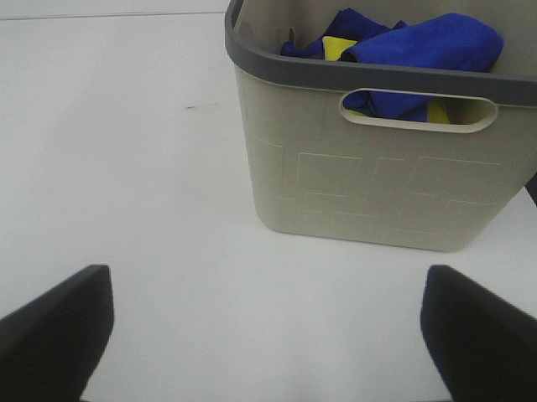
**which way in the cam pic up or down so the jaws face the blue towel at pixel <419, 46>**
up

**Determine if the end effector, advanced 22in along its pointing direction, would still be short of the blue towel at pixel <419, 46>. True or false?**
false

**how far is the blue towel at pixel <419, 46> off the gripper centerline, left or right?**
6.0in right

